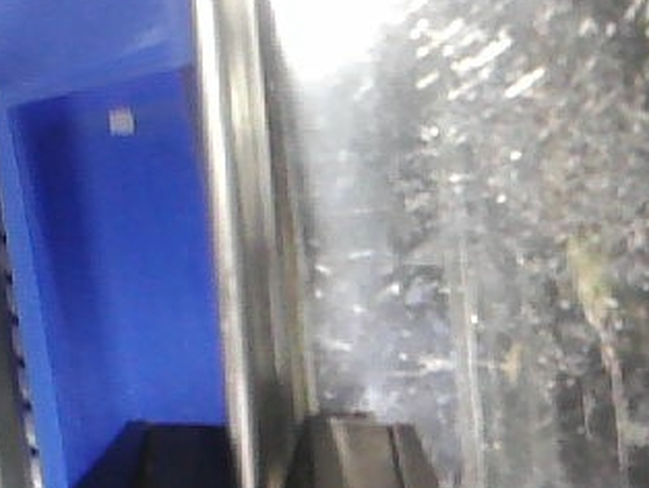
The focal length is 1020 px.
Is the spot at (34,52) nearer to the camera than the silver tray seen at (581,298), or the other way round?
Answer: silver tray seen at (581,298)
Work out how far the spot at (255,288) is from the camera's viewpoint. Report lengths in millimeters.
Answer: 116
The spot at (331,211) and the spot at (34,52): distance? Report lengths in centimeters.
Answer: 16.3
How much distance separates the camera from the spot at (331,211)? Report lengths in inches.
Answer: 5.3
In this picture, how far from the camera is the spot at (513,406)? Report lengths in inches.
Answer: 5.6
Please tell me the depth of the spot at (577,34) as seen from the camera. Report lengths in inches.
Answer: 5.6
